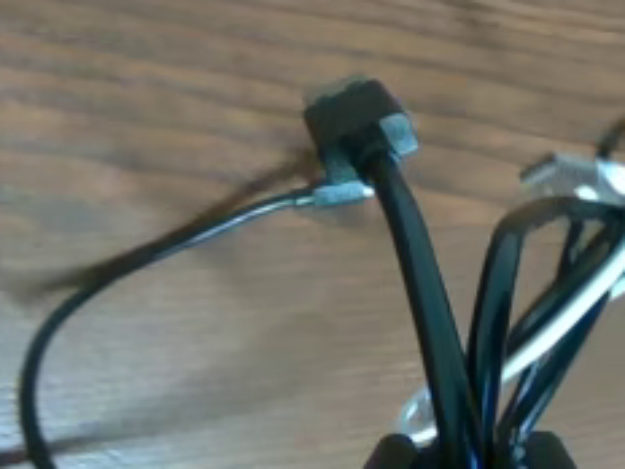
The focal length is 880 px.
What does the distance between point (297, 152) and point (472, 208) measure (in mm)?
76

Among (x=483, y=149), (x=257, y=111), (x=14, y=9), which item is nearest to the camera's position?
(x=14, y=9)

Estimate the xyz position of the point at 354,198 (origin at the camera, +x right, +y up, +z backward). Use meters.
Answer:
(0.016, 0.014, -0.321)

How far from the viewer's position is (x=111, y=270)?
0.960 ft

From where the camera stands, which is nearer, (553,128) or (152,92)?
(152,92)

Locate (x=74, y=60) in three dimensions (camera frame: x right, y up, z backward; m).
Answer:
(-0.072, 0.054, -0.283)

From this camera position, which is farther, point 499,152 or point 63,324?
point 499,152

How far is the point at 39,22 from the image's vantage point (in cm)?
27.8

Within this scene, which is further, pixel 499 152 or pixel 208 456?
pixel 499 152

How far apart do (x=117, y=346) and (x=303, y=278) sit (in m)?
0.07

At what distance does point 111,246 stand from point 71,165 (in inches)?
1.10

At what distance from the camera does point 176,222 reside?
0.30 meters

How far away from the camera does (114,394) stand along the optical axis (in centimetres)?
29.6

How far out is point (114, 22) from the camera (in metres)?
0.29

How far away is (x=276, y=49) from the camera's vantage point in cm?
30.8

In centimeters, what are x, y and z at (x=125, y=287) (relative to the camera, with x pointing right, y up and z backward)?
(-5.7, -1.6, -29.4)

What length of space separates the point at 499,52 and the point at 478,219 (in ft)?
0.22

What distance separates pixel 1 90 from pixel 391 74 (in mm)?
131

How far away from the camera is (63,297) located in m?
0.29

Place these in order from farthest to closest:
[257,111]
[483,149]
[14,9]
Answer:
1. [483,149]
2. [257,111]
3. [14,9]

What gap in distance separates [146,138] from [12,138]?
0.127 feet

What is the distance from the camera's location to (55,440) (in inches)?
11.42

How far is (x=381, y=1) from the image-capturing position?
1.054 feet
